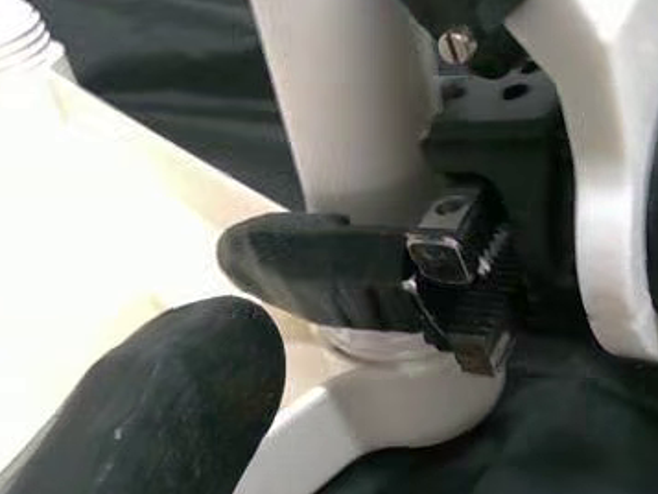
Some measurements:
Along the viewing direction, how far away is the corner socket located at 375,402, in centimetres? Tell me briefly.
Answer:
About 18.7 cm.
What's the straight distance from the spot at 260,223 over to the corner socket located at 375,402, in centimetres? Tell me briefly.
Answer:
Close to 5.3 cm.
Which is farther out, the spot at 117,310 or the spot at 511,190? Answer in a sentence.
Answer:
The spot at 117,310 is deeper.
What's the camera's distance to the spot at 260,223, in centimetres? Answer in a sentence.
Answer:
That's 17.3 cm.
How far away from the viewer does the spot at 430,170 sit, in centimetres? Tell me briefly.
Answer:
Maybe 15.5 cm.
